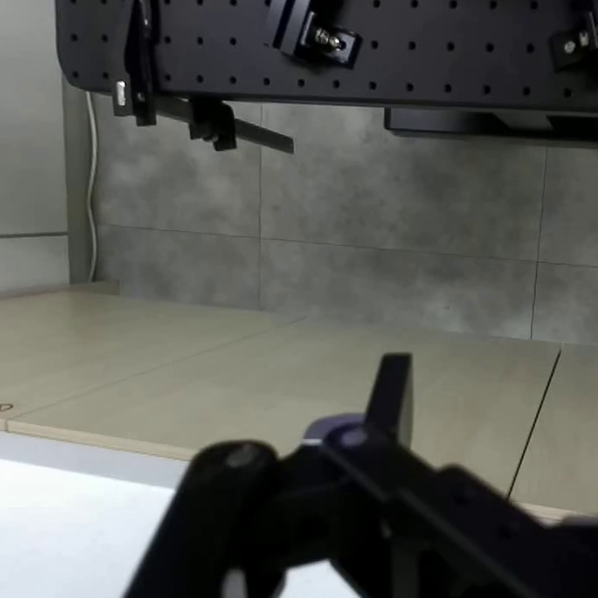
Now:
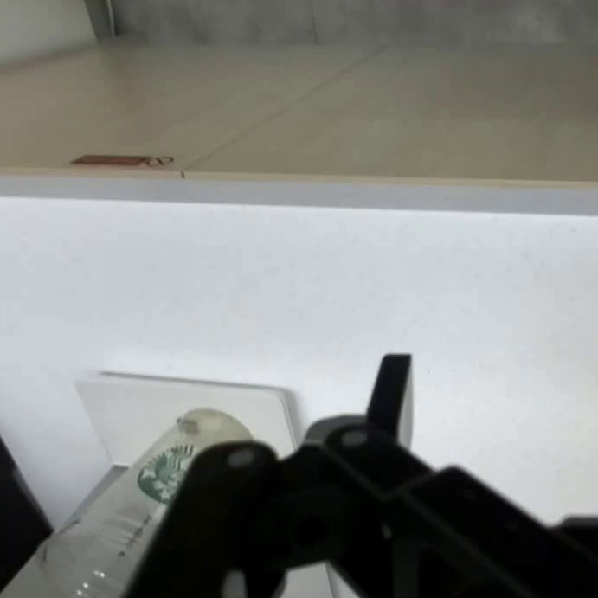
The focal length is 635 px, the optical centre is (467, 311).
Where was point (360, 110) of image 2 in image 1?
[219, 377]
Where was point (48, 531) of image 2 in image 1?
out of view
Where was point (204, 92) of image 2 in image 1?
[109, 343]
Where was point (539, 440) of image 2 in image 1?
out of view
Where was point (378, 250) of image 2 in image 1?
[102, 515]
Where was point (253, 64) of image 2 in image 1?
[178, 321]
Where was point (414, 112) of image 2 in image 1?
[262, 384]
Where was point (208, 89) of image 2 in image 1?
[114, 341]
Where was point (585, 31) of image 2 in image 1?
[486, 323]
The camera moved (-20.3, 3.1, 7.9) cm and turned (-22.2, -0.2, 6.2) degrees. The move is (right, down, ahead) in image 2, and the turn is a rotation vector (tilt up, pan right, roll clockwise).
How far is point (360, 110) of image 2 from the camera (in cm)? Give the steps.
Match in image 1: (219, 377)
Lens distortion: small
Corrected for the turn = (219, 377) rotated by (22.2, 0.2, -6.2) degrees = (210, 154)
Disparity in x = 210 − 360 = -150 px
Pixels from centre = 210 − 467 = -257 px
Depth = (focal length × move right − pixels from centre × move ahead) ÷ disparity = (635 × (-20.3) − (-257) × 7.9) ÷ (-150) = (-12890.5 − (-2030.3)) ÷ (-150) = -10860.2 ÷ (-150) = 72.4 cm
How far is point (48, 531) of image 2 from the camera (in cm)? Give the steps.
Match in image 1: out of view, so can't triangulate
Estimated depth ≈ 67.6 cm
